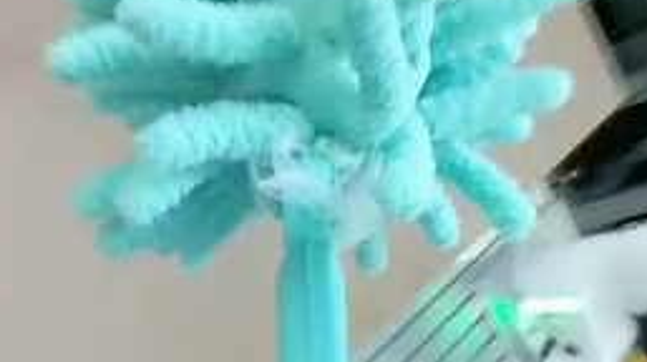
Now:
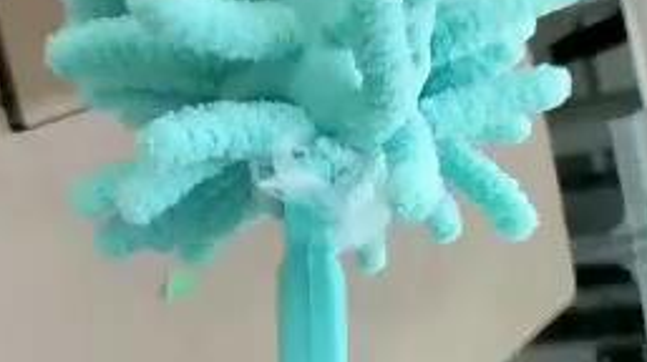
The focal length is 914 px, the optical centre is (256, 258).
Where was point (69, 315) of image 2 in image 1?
[37, 162]
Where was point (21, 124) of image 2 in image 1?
out of view
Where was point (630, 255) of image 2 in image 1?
out of view
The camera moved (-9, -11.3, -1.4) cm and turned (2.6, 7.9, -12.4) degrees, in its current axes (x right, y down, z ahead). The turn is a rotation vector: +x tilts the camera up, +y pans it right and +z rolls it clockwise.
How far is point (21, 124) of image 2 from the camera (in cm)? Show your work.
Same point in image 1: out of view, so can't triangulate
Depth by eye ≈ 56.8 cm
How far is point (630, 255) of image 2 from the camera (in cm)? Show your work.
Same point in image 1: out of view, so can't triangulate
Depth by eye ≈ 202.7 cm
